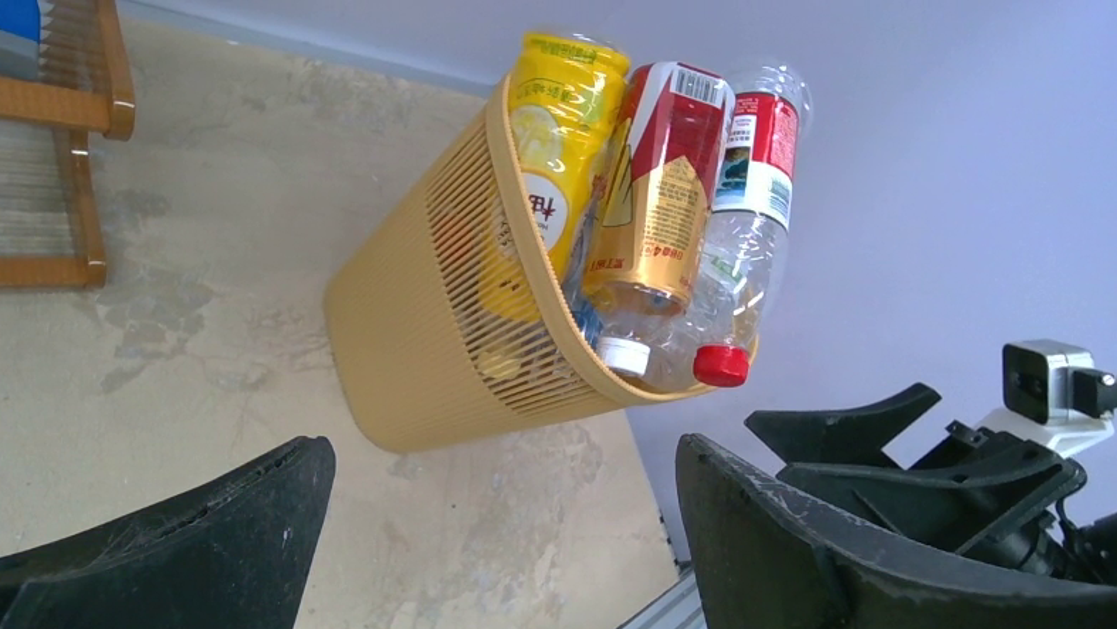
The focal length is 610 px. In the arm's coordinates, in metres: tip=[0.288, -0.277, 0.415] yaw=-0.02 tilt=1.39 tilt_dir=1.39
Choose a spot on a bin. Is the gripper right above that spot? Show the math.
Bin: at (459, 375)
Spot straight below the gripper: (136, 587)
Offset right in the image ≈ 0.132 m
Offset up in the image ≈ 0.138 m
Image right, in the arm's axes = (cos(yaw), sin(yaw)) = (cos(-0.02), sin(-0.02)) = (1.000, -0.020)
Image up, in the arm's axes = (-sin(yaw), cos(yaw)) = (0.020, 1.000)
Move = offset right × image right + offset up × image up = 0.132 × (1.000, -0.020) + 0.138 × (0.020, 1.000) = (0.135, 0.135) m
Goal = tip + move = (0.288, -0.277) + (0.135, 0.135) = (0.423, -0.142) m
Distance to move = √(0.135² + 0.135²) = 0.191 m
Lined up (within 0.02 m)? 0.191 ≥ 0.02, so no
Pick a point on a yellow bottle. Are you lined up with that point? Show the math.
Yellow bottle: at (567, 74)
Spot straight below the gripper: (136, 587)
Offset right in the image ≈ 0.081 m
Offset up in the image ≈ 0.251 m
Image right, in the arm's axes = (cos(yaw), sin(yaw)) = (cos(-0.02), sin(-0.02)) = (1.000, -0.020)
Image up, in the arm's axes = (-sin(yaw), cos(yaw)) = (0.020, 1.000)
Move = offset right × image right + offset up × image up = 0.081 × (1.000, -0.020) + 0.251 × (0.020, 1.000) = (0.086, 0.249) m
Goal = tip + move = (0.288, -0.277) + (0.086, 0.249) = (0.374, -0.028) m
Distance to move = √(0.086² + 0.249²) = 0.263 m
Lined up (within 0.02 m)? 0.263 ≥ 0.02, so no
